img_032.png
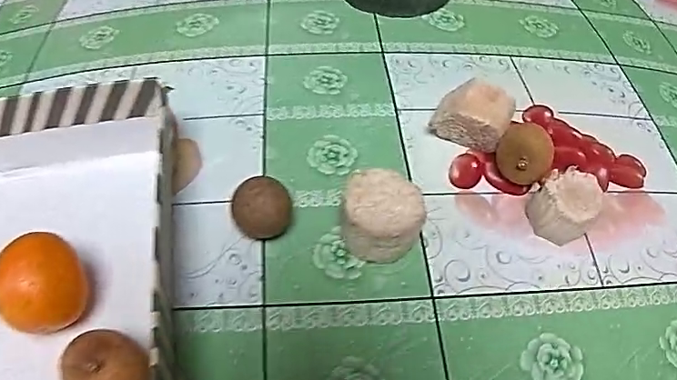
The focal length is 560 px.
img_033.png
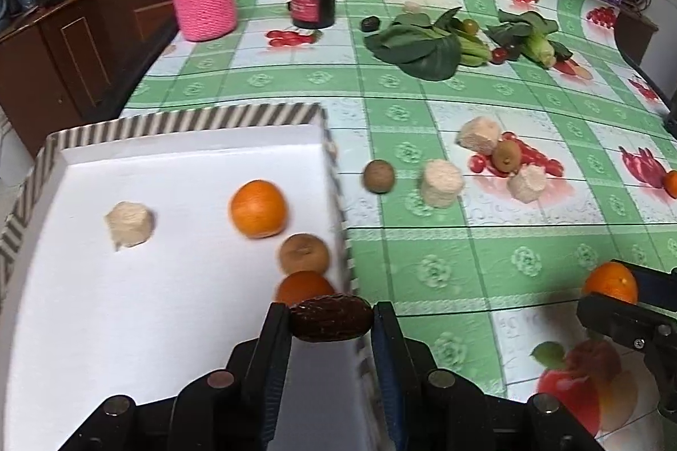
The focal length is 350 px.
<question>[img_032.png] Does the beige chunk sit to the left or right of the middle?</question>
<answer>right</answer>
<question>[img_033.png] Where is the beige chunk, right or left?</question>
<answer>left</answer>
